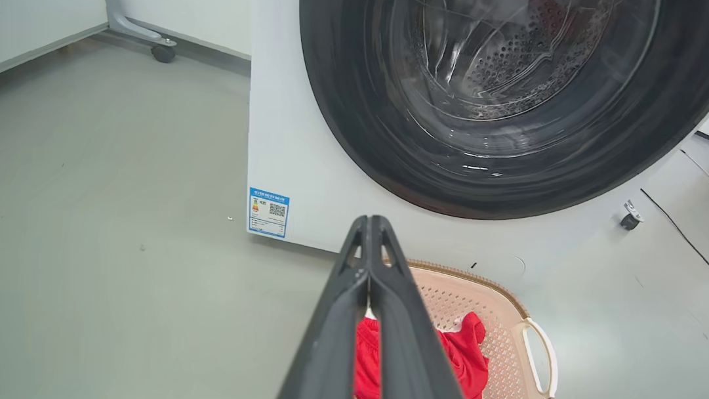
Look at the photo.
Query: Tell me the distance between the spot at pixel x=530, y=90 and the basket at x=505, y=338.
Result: Around 386mm.
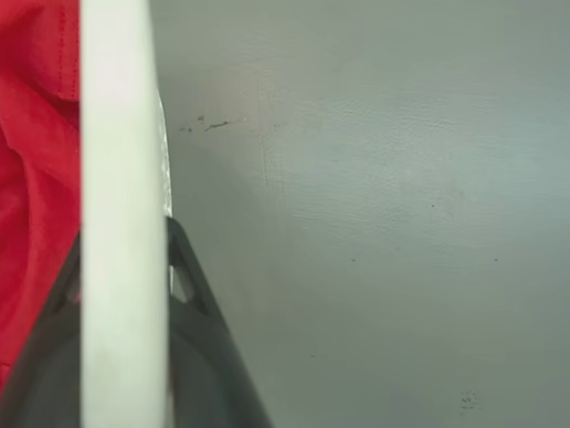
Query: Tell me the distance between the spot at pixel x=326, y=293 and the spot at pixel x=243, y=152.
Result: Around 66mm.
